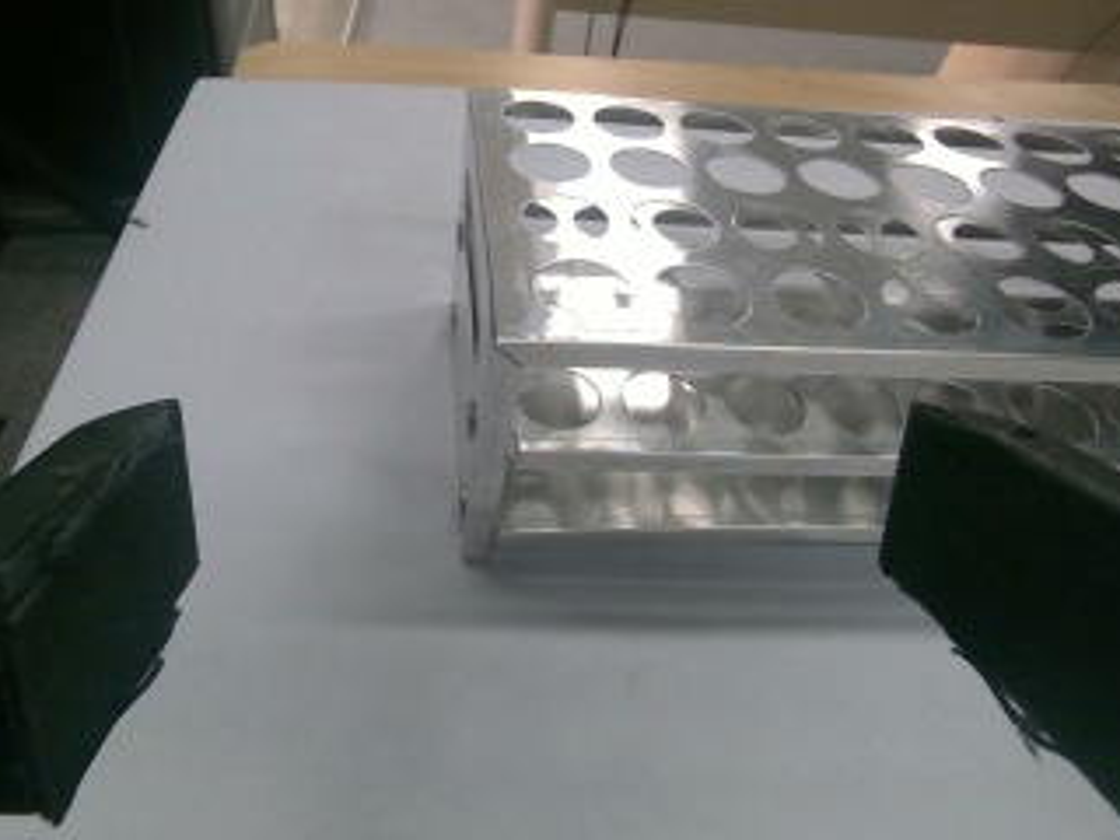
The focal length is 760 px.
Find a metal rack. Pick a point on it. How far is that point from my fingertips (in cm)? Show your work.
Where the fingertips would meet: at (522, 470), depth: about 11.4 cm
Metal rack: at (750, 274), depth: about 15.1 cm
Forward = object depth - fingertip depth = 15.1 - 11.4 = 3.7 cm
Right of the fingertips: about 4.9 cm
Down from the fingertips: about -3.6 cm
Distance = sqrt(forward^2 + right^2 + down^2) = sqrt(3.7^2 + 4.9^2 + (-3.6)^2) = 7.1 cm
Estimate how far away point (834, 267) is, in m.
0.155
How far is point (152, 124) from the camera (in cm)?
132.2
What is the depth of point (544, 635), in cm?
17.5
